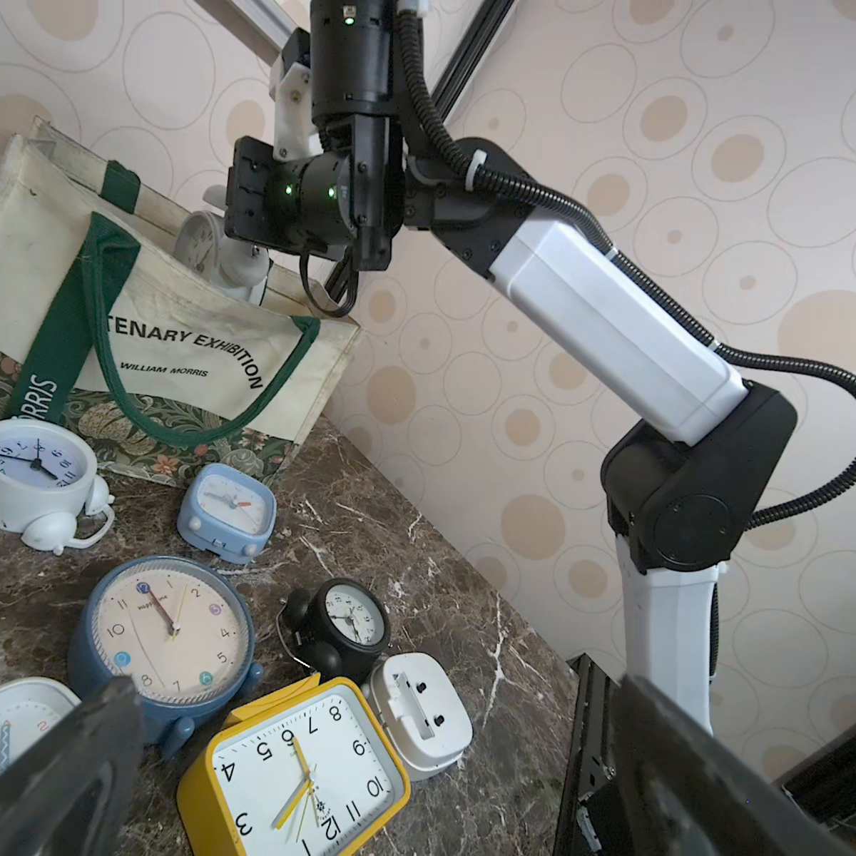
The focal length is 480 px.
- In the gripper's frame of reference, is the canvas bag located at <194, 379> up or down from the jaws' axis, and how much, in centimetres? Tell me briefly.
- It's 8 cm down in the gripper's frame.
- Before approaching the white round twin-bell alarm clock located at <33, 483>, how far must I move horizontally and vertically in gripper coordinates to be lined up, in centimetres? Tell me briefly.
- You'd move 27 cm to the left and 12 cm down.
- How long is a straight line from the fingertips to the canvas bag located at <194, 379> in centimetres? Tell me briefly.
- 41 cm, roughly.
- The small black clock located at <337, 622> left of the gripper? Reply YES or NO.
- YES
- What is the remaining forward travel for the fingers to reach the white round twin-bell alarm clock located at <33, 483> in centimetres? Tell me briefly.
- Looks like 26 cm.
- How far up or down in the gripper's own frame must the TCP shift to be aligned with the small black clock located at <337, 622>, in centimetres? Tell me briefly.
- Move 27 cm down.
